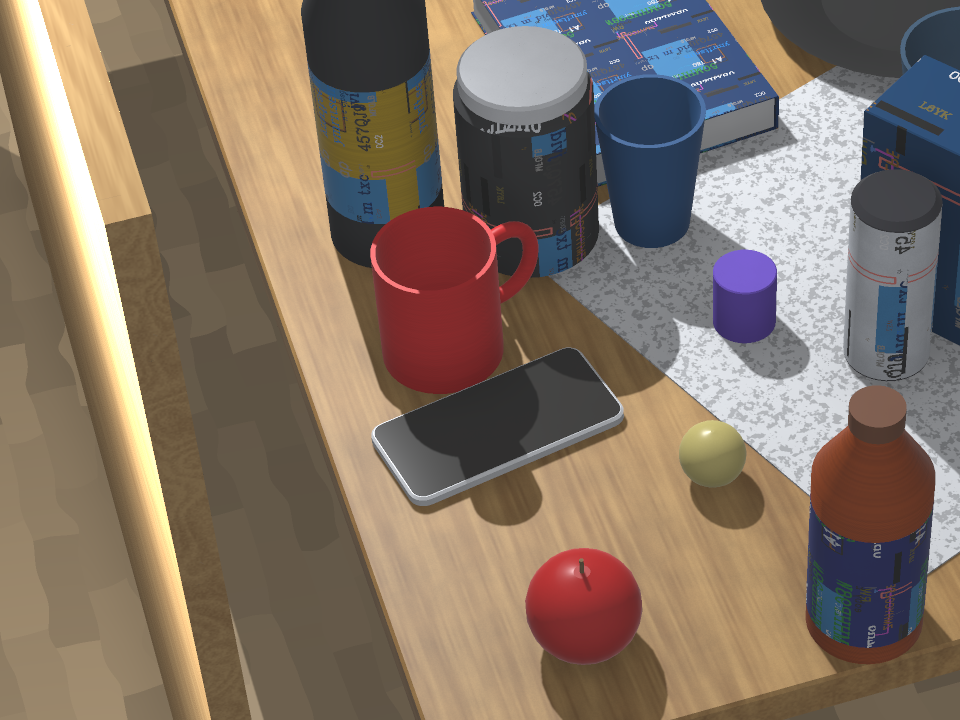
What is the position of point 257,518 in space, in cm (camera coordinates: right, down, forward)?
(-20.1, 14.3, 251.6)

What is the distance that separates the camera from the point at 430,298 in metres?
1.66

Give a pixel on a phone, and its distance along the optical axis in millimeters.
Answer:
(496, 426), 1688 millimeters

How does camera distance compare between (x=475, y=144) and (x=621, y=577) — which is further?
(x=475, y=144)

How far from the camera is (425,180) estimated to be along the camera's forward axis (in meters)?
1.76

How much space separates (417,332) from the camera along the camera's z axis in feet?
5.53

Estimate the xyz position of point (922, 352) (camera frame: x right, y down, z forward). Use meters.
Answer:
(0.269, -0.005, 1.692)

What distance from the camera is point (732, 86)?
1.86 metres

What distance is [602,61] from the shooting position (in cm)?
188.4

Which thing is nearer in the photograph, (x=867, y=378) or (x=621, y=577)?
(x=621, y=577)

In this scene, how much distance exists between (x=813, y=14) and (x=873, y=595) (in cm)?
56.2

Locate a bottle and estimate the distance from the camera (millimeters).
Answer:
(869, 533), 1477 millimeters

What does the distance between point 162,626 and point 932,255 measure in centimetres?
60.8

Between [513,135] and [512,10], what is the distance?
25.8 cm

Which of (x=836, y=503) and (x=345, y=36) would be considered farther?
(x=345, y=36)

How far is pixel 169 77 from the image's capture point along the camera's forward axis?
295.1 centimetres

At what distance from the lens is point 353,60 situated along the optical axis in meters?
1.68

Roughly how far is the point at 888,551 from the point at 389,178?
43.4 cm

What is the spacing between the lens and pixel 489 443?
5.508 feet
